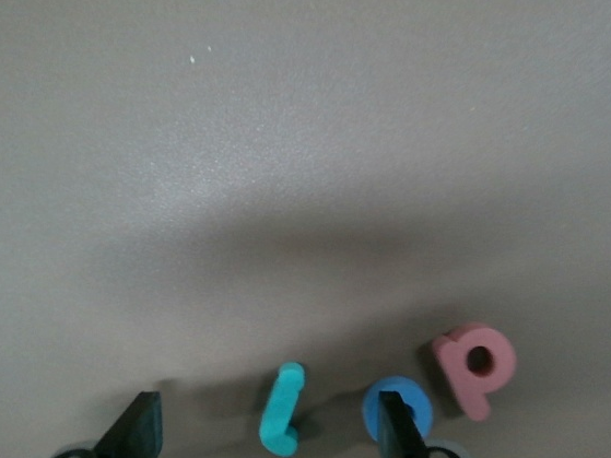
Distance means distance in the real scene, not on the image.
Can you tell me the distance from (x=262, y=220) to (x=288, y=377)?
0.191 ft

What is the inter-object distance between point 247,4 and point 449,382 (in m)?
0.16

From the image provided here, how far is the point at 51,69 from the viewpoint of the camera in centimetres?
15.1

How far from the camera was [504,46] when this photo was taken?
6.14 inches

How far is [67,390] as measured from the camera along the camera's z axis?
15.7cm

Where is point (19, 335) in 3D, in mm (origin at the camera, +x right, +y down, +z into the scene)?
(-109, 40, 156)

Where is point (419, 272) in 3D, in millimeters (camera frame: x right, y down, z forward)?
(43, 16, 159)

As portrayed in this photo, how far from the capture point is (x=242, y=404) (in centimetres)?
16.0

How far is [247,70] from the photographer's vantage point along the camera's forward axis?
0.503 ft

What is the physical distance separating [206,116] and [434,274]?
0.10m

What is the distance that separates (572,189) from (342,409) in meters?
0.12

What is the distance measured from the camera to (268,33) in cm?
15.3

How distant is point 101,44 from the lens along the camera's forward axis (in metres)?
0.15

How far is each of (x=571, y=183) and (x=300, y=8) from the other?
0.12m

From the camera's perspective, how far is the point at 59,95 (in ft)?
0.50

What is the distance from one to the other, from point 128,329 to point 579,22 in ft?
0.66

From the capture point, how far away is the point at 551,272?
0.527 ft

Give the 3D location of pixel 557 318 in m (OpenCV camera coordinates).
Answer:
(0.097, 0.034, 0.162)
